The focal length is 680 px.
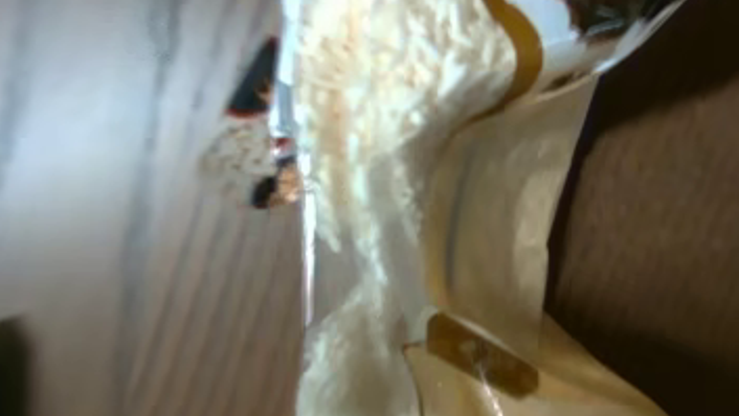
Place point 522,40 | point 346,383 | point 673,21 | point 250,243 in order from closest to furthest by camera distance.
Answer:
point 522,40, point 346,383, point 673,21, point 250,243

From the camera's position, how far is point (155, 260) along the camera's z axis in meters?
0.194

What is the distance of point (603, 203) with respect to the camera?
0.575ft

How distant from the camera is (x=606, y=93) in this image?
0.172 m

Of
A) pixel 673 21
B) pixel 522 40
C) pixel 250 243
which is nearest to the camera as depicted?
pixel 522 40

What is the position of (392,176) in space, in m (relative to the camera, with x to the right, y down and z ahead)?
(0.004, -0.006, 0.132)

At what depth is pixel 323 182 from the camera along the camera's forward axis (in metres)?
0.136

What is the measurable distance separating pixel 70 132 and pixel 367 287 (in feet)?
0.351

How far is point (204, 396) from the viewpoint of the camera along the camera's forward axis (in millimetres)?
197

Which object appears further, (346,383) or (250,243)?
(250,243)

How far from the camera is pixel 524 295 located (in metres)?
0.164

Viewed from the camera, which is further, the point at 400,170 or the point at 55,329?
the point at 55,329

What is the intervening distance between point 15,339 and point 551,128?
0.167 metres

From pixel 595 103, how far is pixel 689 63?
0.079 feet

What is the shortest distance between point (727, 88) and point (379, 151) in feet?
0.314

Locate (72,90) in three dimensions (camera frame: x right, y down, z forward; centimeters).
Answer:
(-8.3, -3.2, 19.2)

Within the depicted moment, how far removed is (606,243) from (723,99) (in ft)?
0.148

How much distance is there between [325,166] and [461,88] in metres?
0.031

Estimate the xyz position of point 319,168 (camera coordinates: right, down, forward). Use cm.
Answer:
(-1.0, -0.8, 13.6)

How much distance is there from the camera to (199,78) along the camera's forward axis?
0.186 metres

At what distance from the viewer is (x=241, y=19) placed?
0.599 ft

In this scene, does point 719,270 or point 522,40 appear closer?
point 522,40

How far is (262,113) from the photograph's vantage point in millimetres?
185
